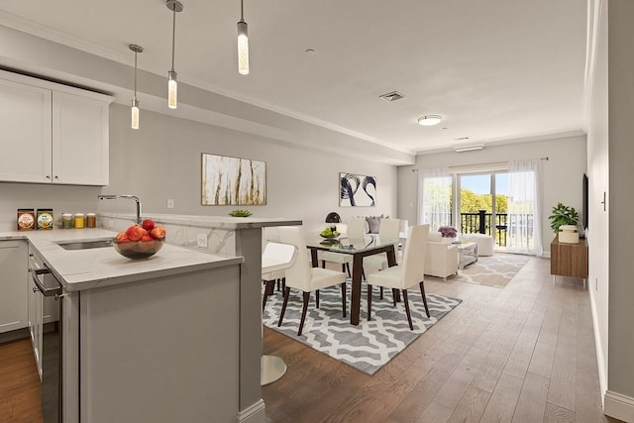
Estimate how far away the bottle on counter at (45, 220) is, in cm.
299.7
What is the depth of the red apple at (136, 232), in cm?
133.8
